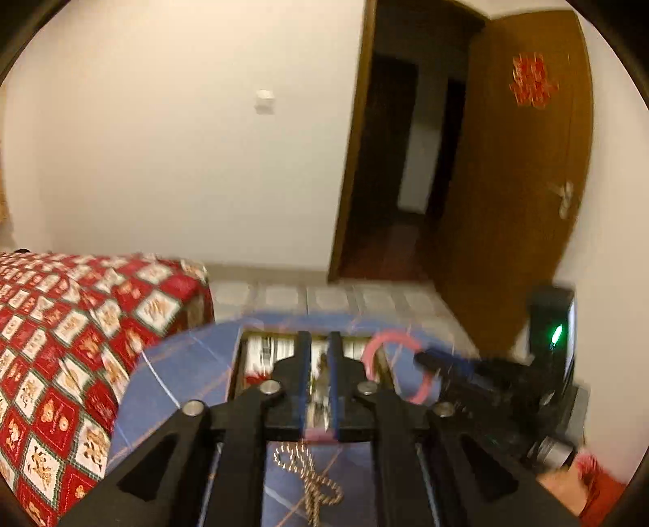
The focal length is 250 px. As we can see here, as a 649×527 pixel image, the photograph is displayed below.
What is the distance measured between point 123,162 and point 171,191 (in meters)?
0.392

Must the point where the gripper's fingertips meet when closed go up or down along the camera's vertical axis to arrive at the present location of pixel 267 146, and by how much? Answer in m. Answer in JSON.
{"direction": "up", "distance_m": 0.683}

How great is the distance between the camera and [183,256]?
1375mm

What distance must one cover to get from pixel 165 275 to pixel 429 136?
3.174m

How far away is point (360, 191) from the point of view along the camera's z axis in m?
2.832

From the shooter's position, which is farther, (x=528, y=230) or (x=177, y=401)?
(x=528, y=230)

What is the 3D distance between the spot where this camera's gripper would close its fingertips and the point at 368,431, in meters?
0.070

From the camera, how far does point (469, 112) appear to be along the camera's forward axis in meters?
1.138

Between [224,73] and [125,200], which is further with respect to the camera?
[125,200]

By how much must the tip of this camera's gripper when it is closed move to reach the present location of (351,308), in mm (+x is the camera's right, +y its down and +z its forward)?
(194, 149, 1271)

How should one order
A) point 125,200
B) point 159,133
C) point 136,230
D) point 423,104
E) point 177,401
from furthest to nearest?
point 423,104
point 136,230
point 125,200
point 159,133
point 177,401

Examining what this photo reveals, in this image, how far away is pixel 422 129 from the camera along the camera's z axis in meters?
2.450

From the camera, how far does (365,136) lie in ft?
8.156

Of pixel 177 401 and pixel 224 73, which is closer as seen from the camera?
pixel 177 401

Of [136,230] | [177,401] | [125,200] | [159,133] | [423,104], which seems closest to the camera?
[177,401]

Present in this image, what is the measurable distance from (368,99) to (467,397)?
3007 mm

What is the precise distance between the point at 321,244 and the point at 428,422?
1.392 meters

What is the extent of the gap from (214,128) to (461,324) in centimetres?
178.0

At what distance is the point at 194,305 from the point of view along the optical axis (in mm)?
479

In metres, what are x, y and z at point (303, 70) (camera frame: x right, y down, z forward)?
(-0.067, -1.006, 0.905)

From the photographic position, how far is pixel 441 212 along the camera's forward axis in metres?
3.049

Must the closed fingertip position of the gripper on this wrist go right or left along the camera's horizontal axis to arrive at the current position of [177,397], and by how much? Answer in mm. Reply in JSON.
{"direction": "left", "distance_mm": 178}

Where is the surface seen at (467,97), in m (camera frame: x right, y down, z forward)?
(1.014, -1.207, 1.111)

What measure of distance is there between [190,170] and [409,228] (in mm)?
2500

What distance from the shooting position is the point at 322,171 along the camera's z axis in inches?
47.47

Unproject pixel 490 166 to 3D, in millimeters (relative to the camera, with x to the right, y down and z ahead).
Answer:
(987, -627, 1058)

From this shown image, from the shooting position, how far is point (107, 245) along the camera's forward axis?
4.062 feet
